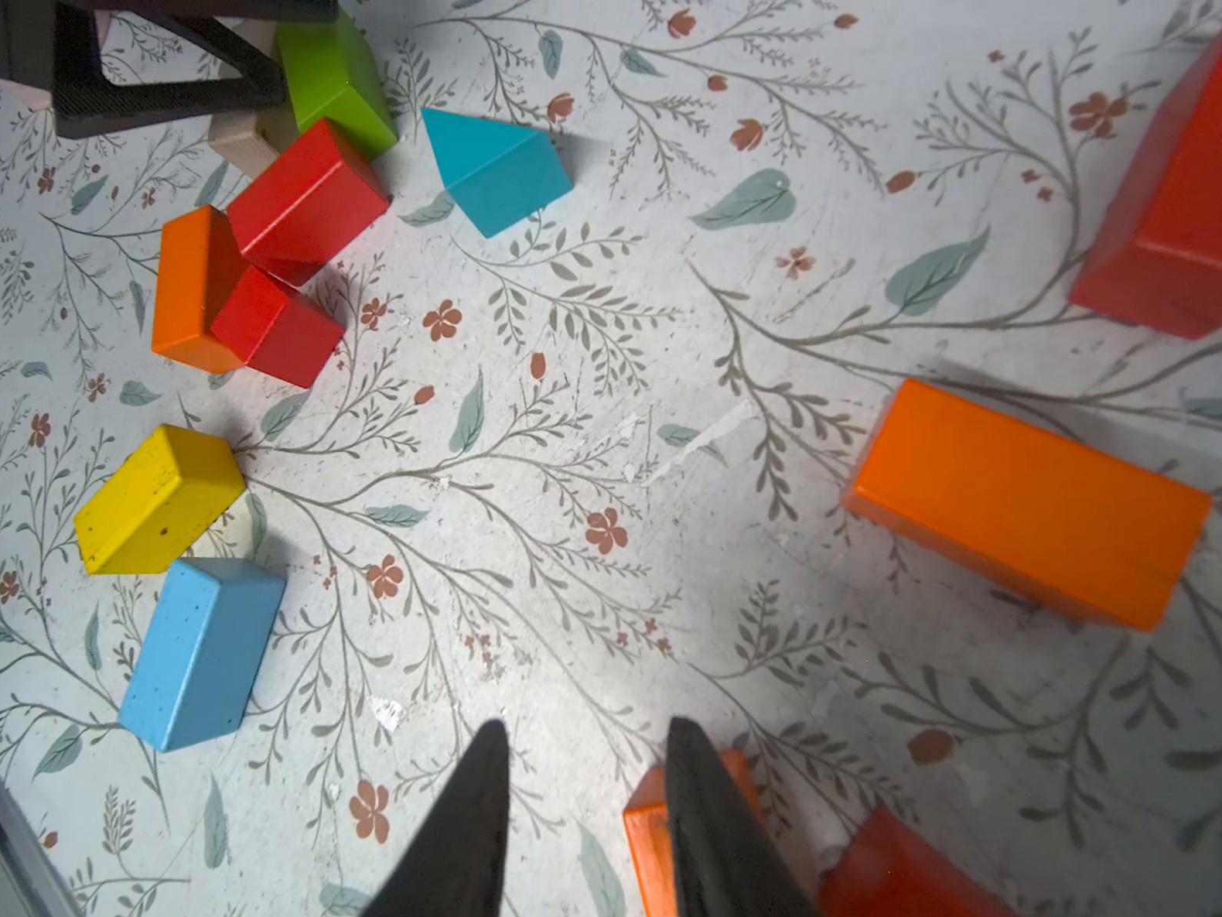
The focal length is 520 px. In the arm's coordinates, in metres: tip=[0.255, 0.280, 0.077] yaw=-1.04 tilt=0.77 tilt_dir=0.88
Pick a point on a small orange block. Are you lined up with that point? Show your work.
Small orange block: pixel (640, 846)
Spot straight below the gripper: (665, 692)
Offset right in the image ~ -0.001 m
Offset up in the image ~ -0.028 m
Image right, in the arm's axes = (cos(yaw), sin(yaw)) = (cos(-1.04), sin(-1.04)) = (0.506, -0.862)
Image up, in the arm's axes = (-sin(yaw), cos(yaw)) = (0.862, 0.506)
Move = offset right * image right + offset up * image up = -0.001 * (0.506, -0.862) + (-0.028) * (0.862, 0.506) = (-0.025, -0.013) m
Goal = tip + move = (0.255, 0.280) + (-0.025, -0.013) = (0.230, 0.267) m
Distance to move = sqrt((-0.025)**2 + (-0.013)**2) = 0.028 m
Lined up (within 0.02 m)? 0.028 >= 0.02, so no
